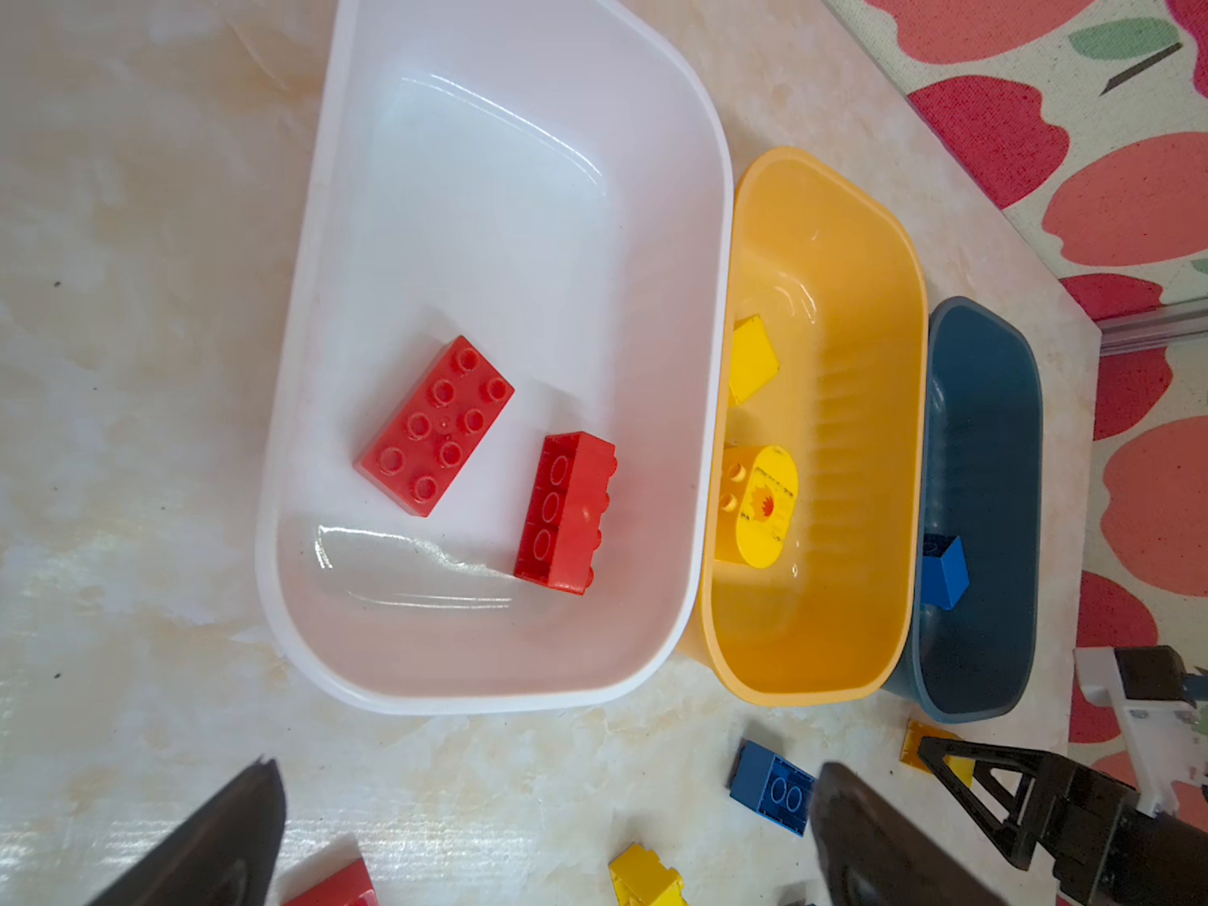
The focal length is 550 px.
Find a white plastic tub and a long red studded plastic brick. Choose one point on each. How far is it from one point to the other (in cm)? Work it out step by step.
White plastic tub: pixel (517, 218), depth ≈ 25.5 cm
Long red studded plastic brick: pixel (413, 458), depth ≈ 21.0 cm
Offset across the image ≈ 11.3 cm
Depth offset = 25.5 - 21.0 = 4.5 cm
Straight-line distance = √(offset across the image² + depth offset²) = √(11.3² + 4.5²) = 12.2 cm
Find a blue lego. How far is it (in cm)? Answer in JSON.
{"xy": [944, 574], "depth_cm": 38.5}
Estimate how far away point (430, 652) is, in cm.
20.5
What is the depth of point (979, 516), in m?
0.42
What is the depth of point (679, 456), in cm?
23.5
